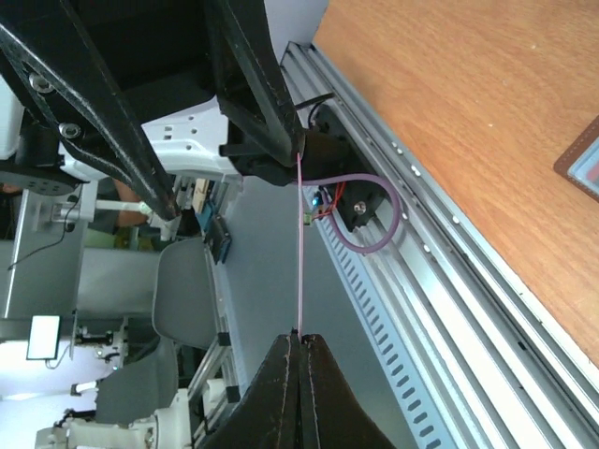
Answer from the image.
Q: Estimate the real-world distance between pixel column 65, row 271 and pixel column 134, row 408. Reply in plain English.
A: Somewhere around 94.2 cm.
Q: How far into the scene is pixel column 474, row 42, counting from the camera? Reply in plain English.
A: It's 31.7 cm away.
Q: Say which is more distant from the camera: pixel column 475, row 314 or pixel column 227, row 348. Reply in plain English.
A: Looks like pixel column 227, row 348.
